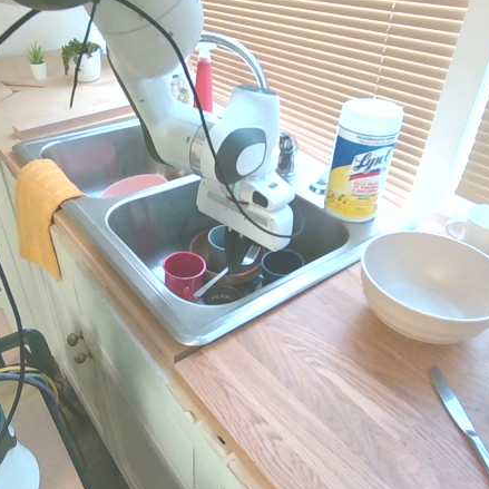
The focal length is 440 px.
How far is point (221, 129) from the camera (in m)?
0.60
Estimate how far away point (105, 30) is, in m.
0.42
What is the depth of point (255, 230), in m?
0.75
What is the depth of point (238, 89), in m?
0.64
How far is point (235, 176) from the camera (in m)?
0.62
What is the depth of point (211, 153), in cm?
60.1
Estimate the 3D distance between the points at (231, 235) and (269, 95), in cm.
27.1
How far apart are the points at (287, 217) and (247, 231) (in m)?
0.08
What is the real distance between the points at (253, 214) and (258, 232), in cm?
3.2
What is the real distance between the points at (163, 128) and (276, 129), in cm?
17.4
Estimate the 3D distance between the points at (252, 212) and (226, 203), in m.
0.06
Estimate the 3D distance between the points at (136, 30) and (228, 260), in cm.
50.7
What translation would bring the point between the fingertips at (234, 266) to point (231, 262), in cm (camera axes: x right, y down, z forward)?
-0.8, -0.9, -1.5
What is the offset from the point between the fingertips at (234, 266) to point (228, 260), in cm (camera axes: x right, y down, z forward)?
-1.2, -1.3, -1.3
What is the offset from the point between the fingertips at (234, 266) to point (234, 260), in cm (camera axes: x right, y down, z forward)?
-0.2, -1.4, -2.5
